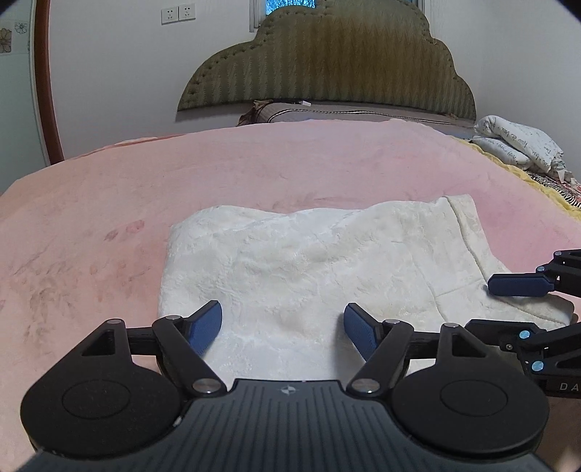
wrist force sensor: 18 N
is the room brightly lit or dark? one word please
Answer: bright
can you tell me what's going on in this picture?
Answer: black gripper fingers are at a pale rumpled cloth on a flat pinkish surface, with a tufted headboard against the wall behind it.
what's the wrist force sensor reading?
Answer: 18 N
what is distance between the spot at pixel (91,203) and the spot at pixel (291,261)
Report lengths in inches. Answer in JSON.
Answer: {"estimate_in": 13.0}
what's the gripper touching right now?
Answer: a pale, crumpled cloth
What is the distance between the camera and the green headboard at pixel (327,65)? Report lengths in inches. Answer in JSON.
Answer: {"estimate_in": 47.4}
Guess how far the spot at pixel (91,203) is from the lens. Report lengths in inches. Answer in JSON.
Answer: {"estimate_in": 12.3}
